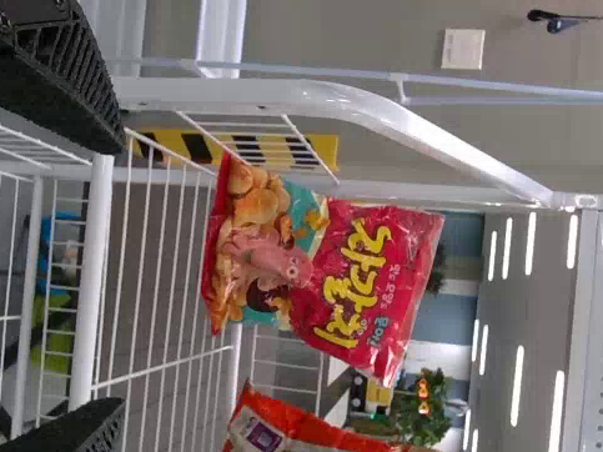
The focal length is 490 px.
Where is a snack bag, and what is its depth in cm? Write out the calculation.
Location: (330, 270)
Endpoints: (207, 242), (418, 302)
Size in pixels = sqrt((418 - 207)**2 + (302 - 242)**2) = 219 px
Physical size ~ 20.8 cm
Depth = focal length * physical size / size in pixels = 490 * 20.8 / 219 = 46.5 cm
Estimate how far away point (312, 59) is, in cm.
158.5
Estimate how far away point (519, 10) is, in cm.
144.7
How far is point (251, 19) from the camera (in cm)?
164.7
